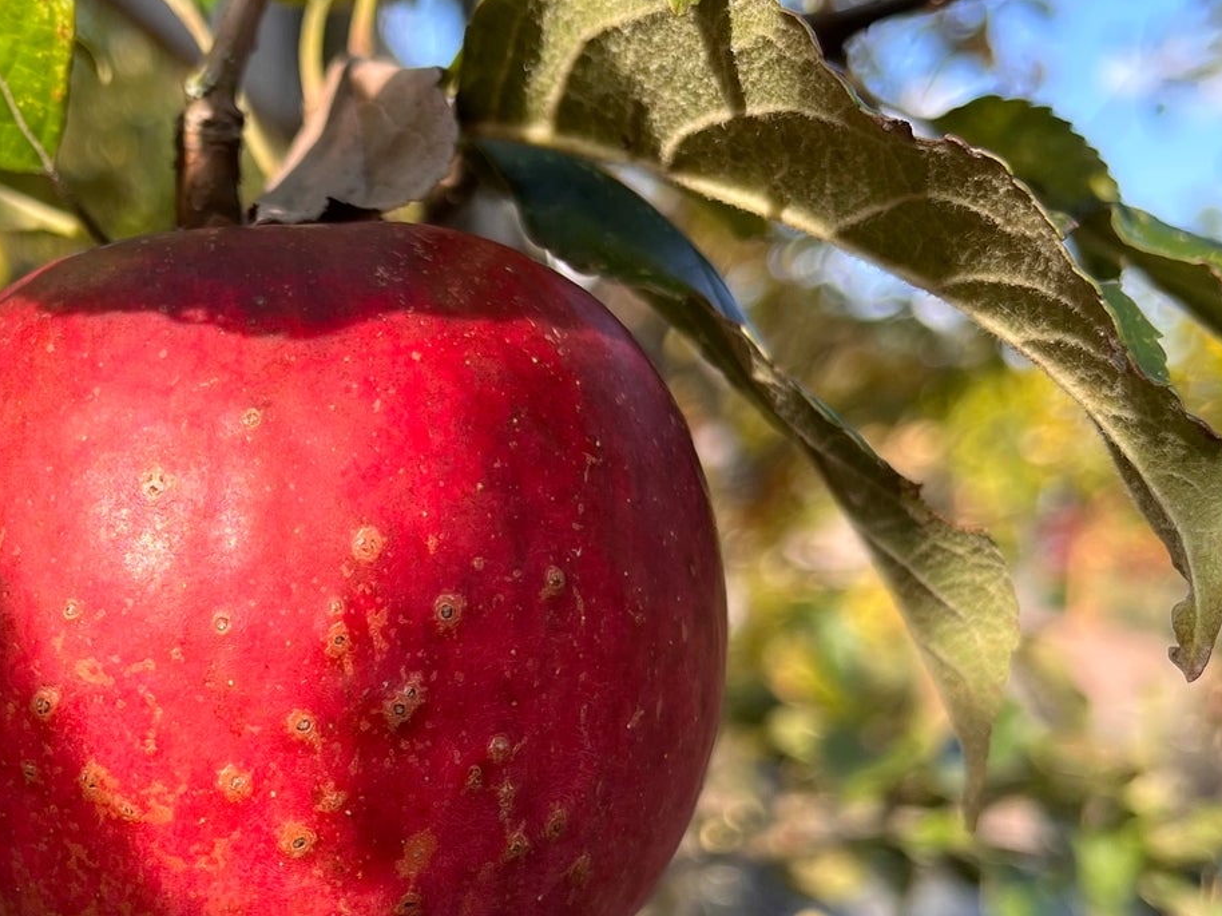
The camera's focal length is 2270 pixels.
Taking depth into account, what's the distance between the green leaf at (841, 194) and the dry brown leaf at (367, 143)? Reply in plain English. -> Roughly 1.7 inches in a straight line.
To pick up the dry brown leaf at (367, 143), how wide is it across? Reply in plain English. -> Looks like 0.5 inches.
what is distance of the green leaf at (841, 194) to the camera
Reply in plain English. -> The depth is 7.1 inches.
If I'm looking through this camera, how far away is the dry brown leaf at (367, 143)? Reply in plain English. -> The camera is 7.8 inches from the dry brown leaf at (367, 143).
